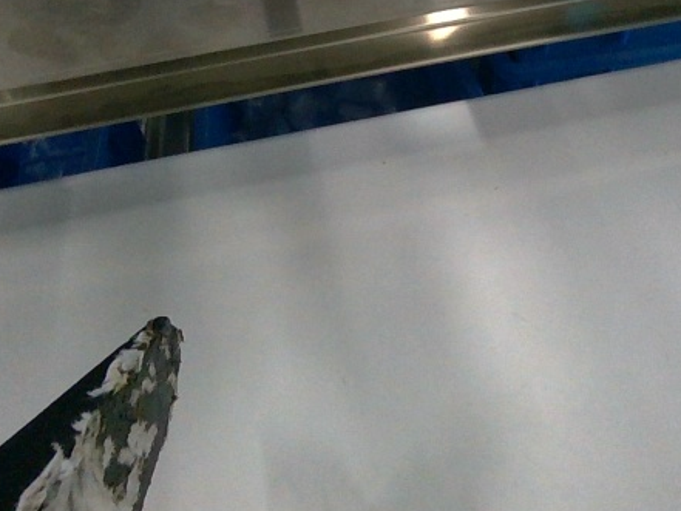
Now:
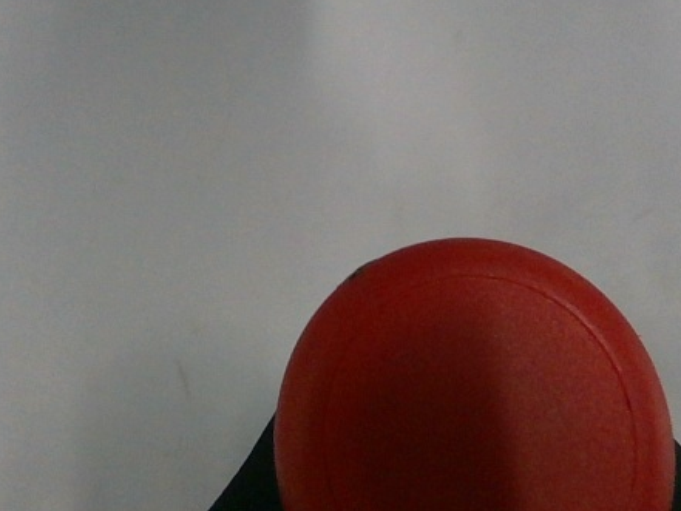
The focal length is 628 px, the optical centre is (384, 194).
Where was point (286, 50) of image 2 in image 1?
[236, 430]
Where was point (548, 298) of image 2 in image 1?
on the gripper
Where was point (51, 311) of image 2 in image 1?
out of view
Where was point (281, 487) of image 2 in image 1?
on the gripper
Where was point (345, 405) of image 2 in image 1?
on the gripper
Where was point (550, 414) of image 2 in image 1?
on the gripper
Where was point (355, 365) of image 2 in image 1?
on the gripper
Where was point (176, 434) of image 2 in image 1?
out of view
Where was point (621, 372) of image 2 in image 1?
on the gripper
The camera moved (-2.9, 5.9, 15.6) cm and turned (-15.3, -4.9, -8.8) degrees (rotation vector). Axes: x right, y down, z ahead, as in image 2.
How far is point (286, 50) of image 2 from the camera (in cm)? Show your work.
Match in image 1: (236, 430)
Lens distortion: small
Corrected for the turn = (236, 430) rotated by (15.3, 4.9, 8.8) degrees = (279, 231)
Disparity in y = 231 - 50 = 181 px
Pixels from centre = 231 - 194 = 37 px
Depth = (focal length * move down - pixels from centre * move ahead) / disparity = (628 * 5.9 - 37 * 15.6) / 181 = (3705.2 - 577.2) / 181 = 3128 / 181 = 17.3 cm
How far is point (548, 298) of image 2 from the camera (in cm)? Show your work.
Match in image 1: it moves with the camera, so can't triangulate
Estimated depth: about 6.4 cm
